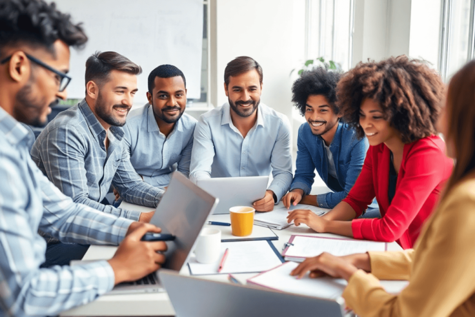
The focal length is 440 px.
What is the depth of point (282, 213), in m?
1.676
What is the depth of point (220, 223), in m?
1.585
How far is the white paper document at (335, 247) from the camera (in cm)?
136.3
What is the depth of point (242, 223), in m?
1.456
